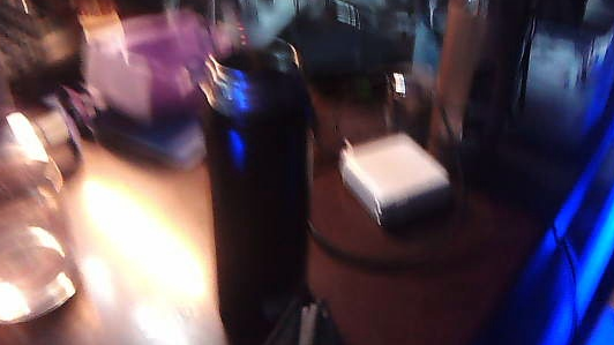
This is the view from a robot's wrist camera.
- Can you tell me whether the small white box at (x=395, y=175) or the cup at (x=20, y=229) is closer to the camera? Reply in plain English.
- Between the cup at (x=20, y=229) and the small white box at (x=395, y=175), the nearer to the camera turns out to be the cup.
- For my lab report, what is the width of the thermos at (x=257, y=187)? Report lengths in cm. Reply in plain English.
- For the thermos at (x=257, y=187), the width is 5.9 centimeters.
